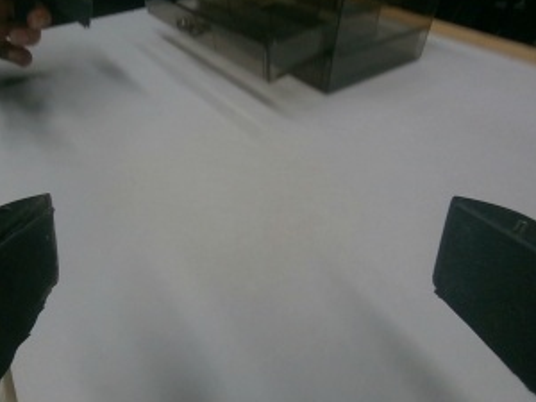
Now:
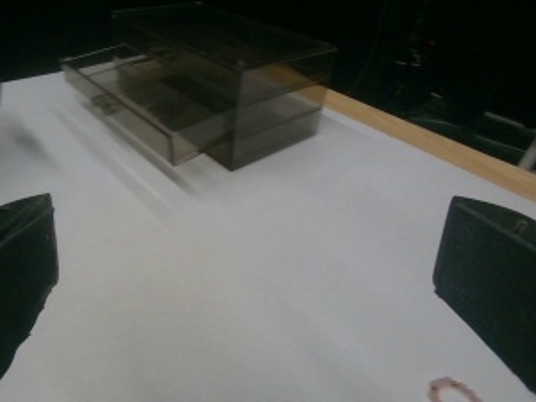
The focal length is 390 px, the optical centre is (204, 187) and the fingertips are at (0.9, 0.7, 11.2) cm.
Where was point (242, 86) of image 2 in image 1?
out of view
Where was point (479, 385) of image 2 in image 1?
out of view
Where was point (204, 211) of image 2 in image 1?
[300, 132]
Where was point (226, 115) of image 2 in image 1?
[324, 31]
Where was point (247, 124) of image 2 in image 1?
[347, 41]
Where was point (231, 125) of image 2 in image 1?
[331, 41]
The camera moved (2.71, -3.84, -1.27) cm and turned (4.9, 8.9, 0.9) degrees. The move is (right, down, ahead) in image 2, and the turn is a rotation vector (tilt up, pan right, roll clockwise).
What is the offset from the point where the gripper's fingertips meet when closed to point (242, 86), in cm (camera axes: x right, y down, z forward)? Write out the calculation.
Match in image 1: out of view, so can't triangulate
Estimated depth ~ 33.4 cm
Right of the camera = (x - centre x) * depth / focal length = (242 - 204) * 33.4 / 390 = 3.3 cm
Down from the camera = (y - centre y) * depth / focal length = (86 - 187) * 33.4 / 390 = -8.6 cm
Offset = (right, down, depth) - fingertips = (3.3, -8.6, 33.4) - (0.9, 0.7, 11.2) = (2.4, -9.3, 22.2) cm
Between the fingers? no
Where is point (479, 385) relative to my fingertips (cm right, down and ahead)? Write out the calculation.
Match in image 1: out of view, so can't triangulate
Estimated depth ~ 22.0 cm
Right of the camera ~ 15.7 cm
Down from the camera ~ 11.3 cm
Offset = (right, down, depth) - fingertips = (15.7, 11.3, 22.0) - (0.9, 0.7, 11.2) = (14.8, 10.6, 10.8) cm
Between the fingers? no
